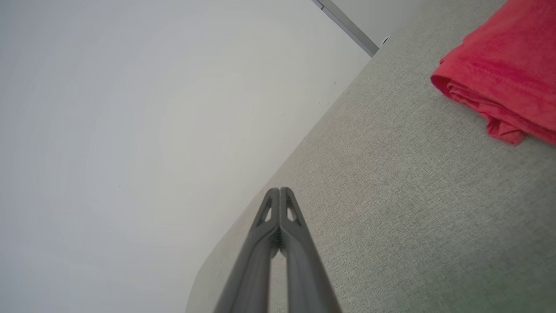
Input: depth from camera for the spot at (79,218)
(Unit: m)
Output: That's 0.660 metres.
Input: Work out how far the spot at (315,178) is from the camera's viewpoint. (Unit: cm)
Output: The spot at (315,178) sits about 30.9 centimetres away.
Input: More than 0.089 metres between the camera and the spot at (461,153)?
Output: Yes
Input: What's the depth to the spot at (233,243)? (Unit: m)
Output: Its depth is about 0.464 metres.
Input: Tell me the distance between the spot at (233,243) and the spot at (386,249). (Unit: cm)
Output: 35.8 centimetres or so.
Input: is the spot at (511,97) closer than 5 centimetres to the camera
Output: No
